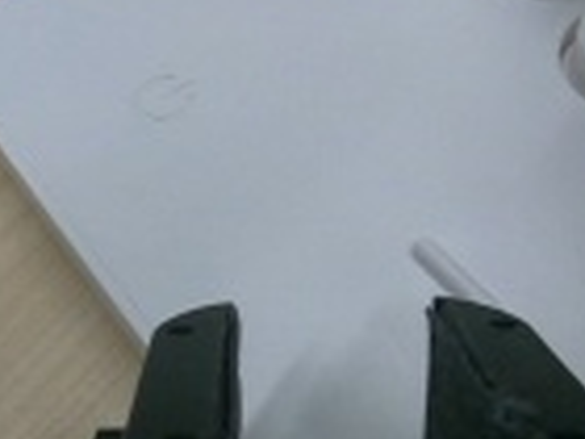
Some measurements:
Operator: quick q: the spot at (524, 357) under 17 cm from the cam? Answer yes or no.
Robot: yes
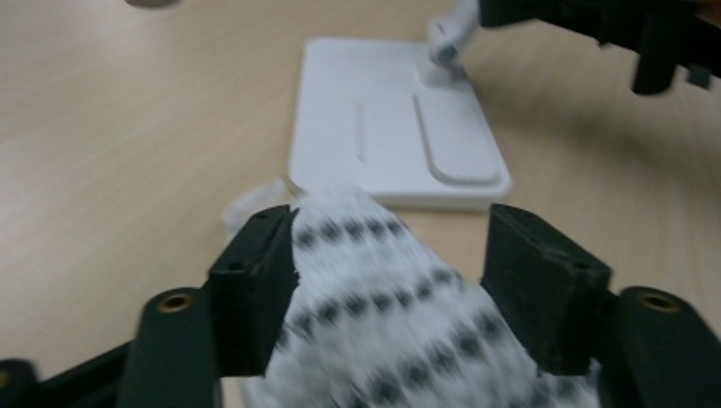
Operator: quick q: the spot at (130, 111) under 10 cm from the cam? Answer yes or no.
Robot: no
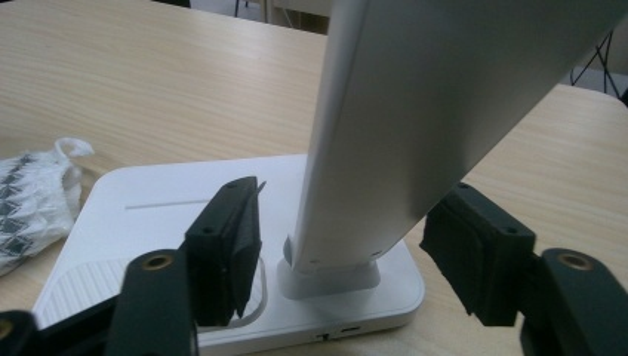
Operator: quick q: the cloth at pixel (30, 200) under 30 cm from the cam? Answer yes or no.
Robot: yes
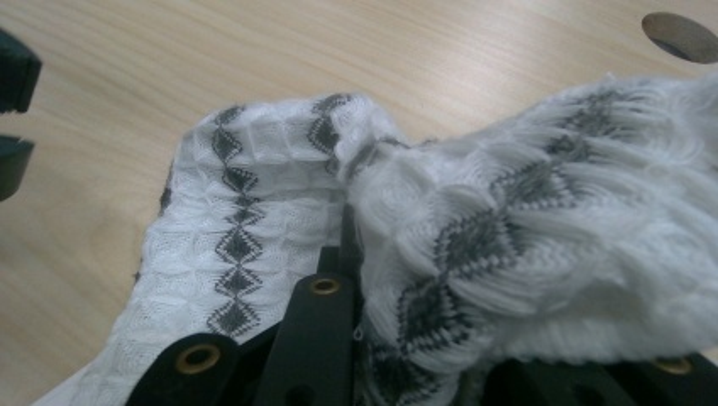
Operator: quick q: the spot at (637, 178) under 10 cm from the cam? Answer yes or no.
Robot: yes
